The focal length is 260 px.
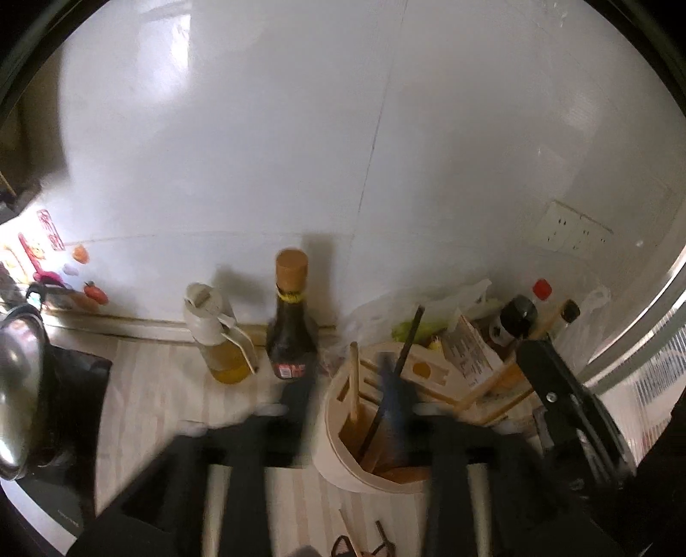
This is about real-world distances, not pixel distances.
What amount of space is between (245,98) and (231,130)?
0.033 metres

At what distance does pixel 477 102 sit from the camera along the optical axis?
0.563 ft

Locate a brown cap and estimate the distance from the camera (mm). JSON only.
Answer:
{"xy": [291, 270], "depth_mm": 241}

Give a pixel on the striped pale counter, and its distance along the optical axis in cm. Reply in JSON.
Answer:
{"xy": [150, 386], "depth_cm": 33.5}

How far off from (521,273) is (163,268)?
1.775ft

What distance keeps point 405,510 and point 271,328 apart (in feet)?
1.104

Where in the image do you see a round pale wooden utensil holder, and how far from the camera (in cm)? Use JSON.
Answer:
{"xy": [339, 463], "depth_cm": 17.1}

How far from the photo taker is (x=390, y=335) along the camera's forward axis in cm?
35.1

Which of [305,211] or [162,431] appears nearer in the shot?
[305,211]

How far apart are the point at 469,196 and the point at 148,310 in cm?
49.8

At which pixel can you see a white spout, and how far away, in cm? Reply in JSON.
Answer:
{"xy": [219, 339], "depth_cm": 28.8}

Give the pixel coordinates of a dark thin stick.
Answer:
(410, 336)

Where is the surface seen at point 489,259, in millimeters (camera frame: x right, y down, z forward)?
(208, -47, 336)

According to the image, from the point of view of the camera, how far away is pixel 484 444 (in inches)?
2.45

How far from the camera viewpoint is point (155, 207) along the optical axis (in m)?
0.221

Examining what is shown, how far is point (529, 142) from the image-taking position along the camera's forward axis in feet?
0.649

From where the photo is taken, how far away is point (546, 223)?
28.4 cm

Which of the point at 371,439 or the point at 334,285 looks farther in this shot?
the point at 334,285

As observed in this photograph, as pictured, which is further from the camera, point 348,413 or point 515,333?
point 515,333

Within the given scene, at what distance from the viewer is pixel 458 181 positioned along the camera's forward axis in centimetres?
24.1

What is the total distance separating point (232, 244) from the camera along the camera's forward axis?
27.8 centimetres

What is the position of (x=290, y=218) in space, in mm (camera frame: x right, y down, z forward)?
(-57, -77, 263)
